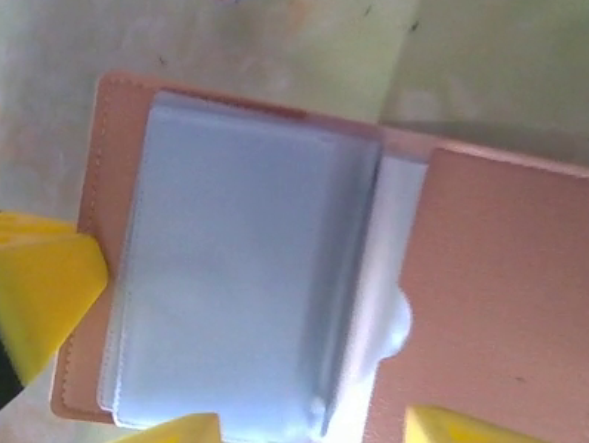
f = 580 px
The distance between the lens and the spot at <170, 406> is 16.8 cm.
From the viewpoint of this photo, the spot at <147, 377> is 16.6 cm away.
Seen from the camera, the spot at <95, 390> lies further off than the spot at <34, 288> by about 3.1 cm.
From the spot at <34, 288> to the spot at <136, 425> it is 5.5 cm.
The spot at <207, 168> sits 15.7 cm from the camera.
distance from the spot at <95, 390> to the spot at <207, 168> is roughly 7.5 cm
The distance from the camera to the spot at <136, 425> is 16.9 cm.
